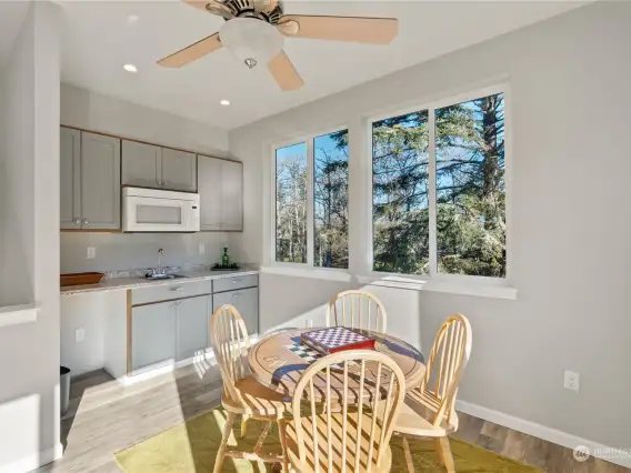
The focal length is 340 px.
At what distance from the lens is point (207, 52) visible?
1.77 m

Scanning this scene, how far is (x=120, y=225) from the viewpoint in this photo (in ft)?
10.5

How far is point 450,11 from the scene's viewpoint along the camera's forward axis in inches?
86.0

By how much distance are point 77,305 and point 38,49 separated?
2203mm

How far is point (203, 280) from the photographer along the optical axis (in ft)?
11.6

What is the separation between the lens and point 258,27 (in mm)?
1385

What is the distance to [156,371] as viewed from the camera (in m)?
3.14

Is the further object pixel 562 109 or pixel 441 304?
pixel 441 304

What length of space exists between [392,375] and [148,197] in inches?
116

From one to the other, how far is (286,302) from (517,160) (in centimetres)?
255

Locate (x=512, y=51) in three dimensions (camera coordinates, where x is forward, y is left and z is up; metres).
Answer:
(2.43, -1.34, 1.27)

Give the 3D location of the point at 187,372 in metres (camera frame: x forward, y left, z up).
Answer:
(3.25, 1.24, -1.31)

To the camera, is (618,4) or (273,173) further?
(273,173)

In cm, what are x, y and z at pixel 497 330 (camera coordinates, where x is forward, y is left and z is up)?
(248, -127, -66)

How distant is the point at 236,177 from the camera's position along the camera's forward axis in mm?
4312

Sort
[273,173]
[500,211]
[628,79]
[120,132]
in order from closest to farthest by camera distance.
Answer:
[628,79] → [500,211] → [120,132] → [273,173]

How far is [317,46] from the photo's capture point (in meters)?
2.53

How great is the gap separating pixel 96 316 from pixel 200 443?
188cm

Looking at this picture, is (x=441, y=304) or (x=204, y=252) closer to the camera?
(x=441, y=304)

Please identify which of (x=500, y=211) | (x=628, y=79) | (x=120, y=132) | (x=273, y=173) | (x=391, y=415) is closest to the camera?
(x=391, y=415)

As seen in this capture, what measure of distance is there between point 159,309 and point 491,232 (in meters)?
2.90

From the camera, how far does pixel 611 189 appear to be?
2081 mm

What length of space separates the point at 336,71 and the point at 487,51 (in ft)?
3.74
